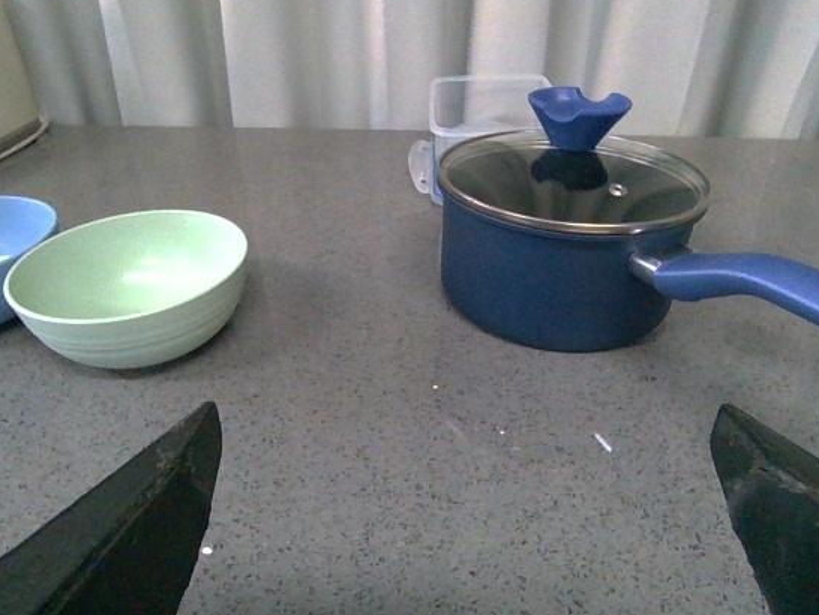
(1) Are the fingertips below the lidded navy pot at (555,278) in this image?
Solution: Yes.
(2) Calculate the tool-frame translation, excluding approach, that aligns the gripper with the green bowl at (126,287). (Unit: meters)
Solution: You'd move 0.200 meters left and 0.136 meters down.
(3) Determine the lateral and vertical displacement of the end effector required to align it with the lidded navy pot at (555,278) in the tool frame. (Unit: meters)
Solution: Shift 0.076 meters right and 0.097 meters down.
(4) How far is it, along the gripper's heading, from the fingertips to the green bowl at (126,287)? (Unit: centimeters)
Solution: 27.5 centimeters ahead.
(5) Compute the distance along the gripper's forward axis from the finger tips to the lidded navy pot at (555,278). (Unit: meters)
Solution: 0.220 meters ahead.
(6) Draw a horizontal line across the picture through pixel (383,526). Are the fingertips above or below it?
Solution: In the picture, the fingertips are above pixel (383,526).
